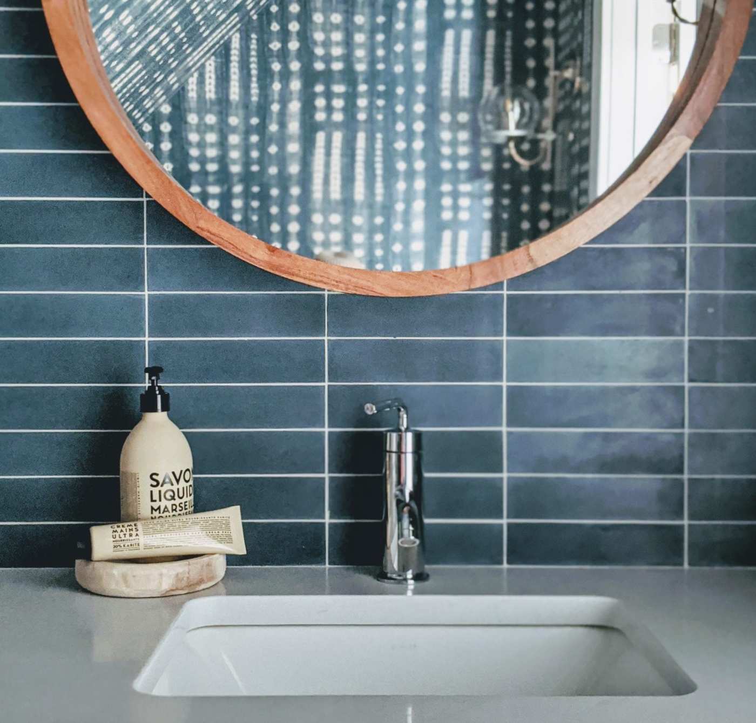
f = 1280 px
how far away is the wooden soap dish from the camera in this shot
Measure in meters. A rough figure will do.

1.3 m.

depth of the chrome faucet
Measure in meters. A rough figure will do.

1.3 m.

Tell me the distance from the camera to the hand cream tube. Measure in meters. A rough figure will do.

1.3 m.

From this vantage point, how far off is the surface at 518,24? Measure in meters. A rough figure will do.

1.4 m.

